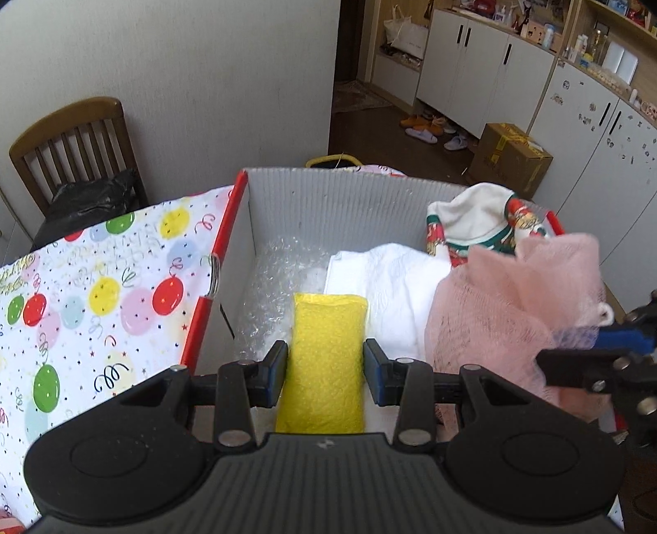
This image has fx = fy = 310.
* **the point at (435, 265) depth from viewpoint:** 177 millimetres
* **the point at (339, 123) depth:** 2031 millimetres
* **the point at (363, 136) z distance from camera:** 1938 millimetres
